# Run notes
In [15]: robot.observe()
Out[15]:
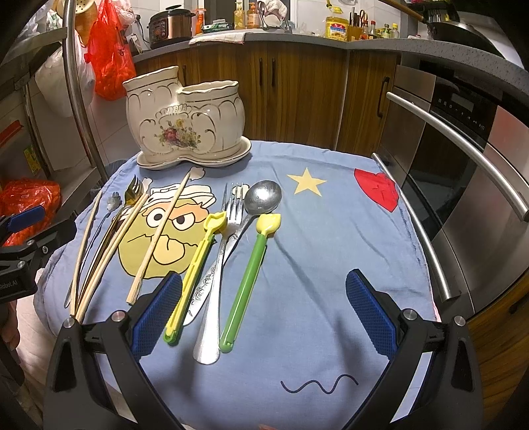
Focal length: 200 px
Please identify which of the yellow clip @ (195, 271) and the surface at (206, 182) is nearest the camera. Checking the yellow clip @ (195, 271) against the surface at (206, 182), the one with less depth is the yellow clip @ (195, 271).
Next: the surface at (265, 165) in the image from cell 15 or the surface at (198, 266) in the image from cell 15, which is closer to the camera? Comparing the surface at (265, 165) in the image from cell 15 and the surface at (198, 266) in the image from cell 15, the smaller distance from the camera belongs to the surface at (198, 266) in the image from cell 15.
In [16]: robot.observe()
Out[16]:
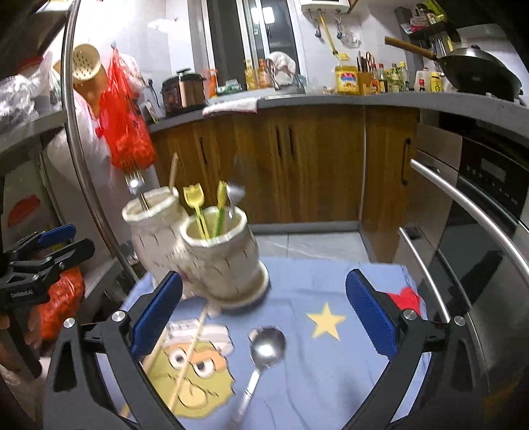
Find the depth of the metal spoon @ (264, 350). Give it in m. The camera sees the metal spoon @ (264, 350) at a depth of 0.200 meters.
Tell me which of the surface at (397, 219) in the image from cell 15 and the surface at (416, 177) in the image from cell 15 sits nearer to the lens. Out of the surface at (397, 219) in the image from cell 15 and the surface at (416, 177) in the image from cell 15, closest to the camera is the surface at (397, 219) in the image from cell 15.
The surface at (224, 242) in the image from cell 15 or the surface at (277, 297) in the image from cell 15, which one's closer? For the surface at (277, 297) in the image from cell 15 versus the surface at (224, 242) in the image from cell 15, closer to the camera is the surface at (277, 297) in the image from cell 15.
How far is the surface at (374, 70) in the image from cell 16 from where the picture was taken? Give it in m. The camera is separated from the surface at (374, 70) in the image from cell 16 by 0.870 meters.
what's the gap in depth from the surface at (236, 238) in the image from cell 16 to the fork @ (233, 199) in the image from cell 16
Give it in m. The extra depth of the fork @ (233, 199) in the image from cell 16 over the surface at (236, 238) in the image from cell 16 is 0.039 meters.
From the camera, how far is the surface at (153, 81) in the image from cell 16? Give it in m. Along the camera's viewing axis, the surface at (153, 81) in the image from cell 16 is 0.982 meters out.
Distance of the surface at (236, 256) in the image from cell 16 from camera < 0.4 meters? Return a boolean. True
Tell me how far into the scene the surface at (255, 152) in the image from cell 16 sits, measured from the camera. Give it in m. The estimated depth of the surface at (255, 152) in the image from cell 16 from the camera is 0.997 meters.
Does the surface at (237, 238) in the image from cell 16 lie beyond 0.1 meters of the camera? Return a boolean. True
